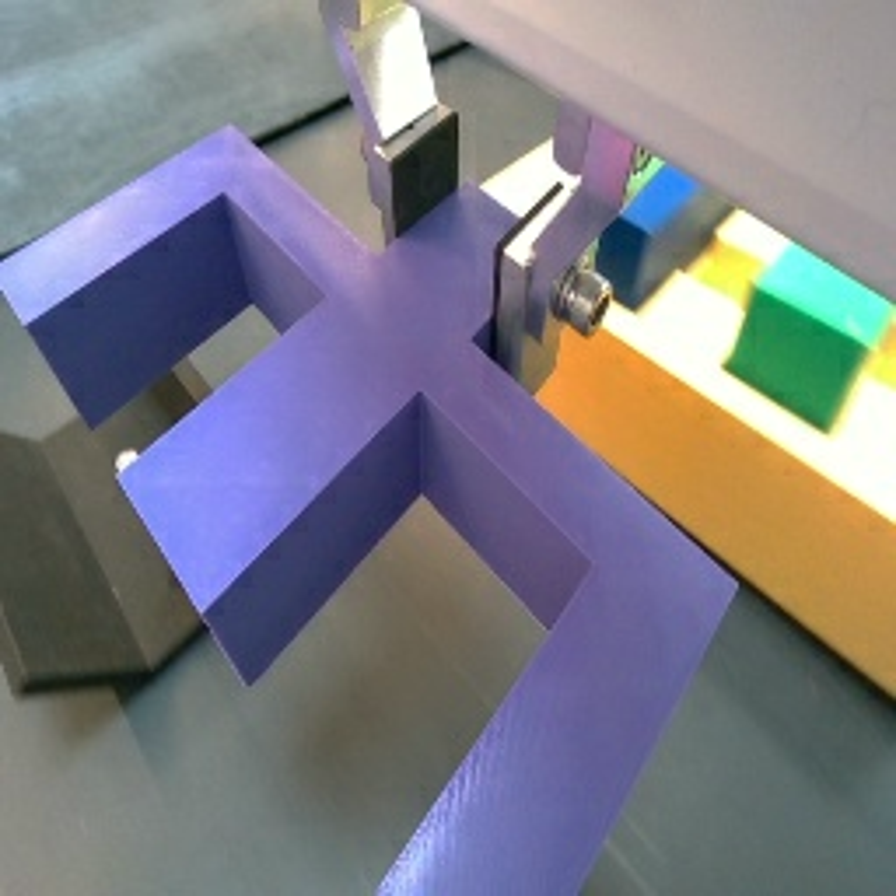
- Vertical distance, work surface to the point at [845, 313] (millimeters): 81
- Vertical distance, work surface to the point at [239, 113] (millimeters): 21
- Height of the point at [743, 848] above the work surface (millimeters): 0
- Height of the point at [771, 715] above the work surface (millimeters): 0
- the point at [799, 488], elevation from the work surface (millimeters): 46
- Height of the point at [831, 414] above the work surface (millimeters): 59
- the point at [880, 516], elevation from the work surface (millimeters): 53
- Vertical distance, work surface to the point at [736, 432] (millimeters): 49
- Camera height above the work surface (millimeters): 184
